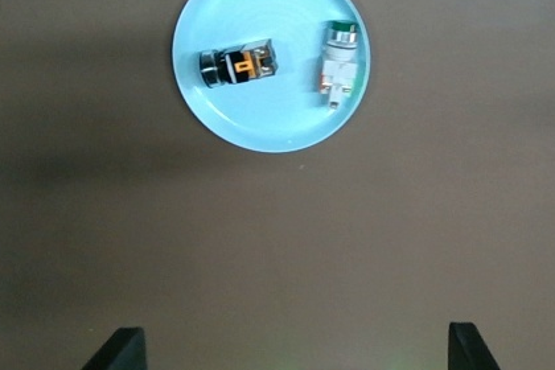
> Should the gripper move down or up in the image if it needs to close in on the light blue plate at <278, 0>?
up
> In the photo, does the component at <247, 62> need to be moved right or left to come in line with the stationary gripper?
right
> Down or up in the picture: which way must the component at <247, 62> go to end up at the light blue plate at <278, 0>?
up
> which side of the image does the light blue plate at <278, 0> need to move toward to line up with the gripper?
right
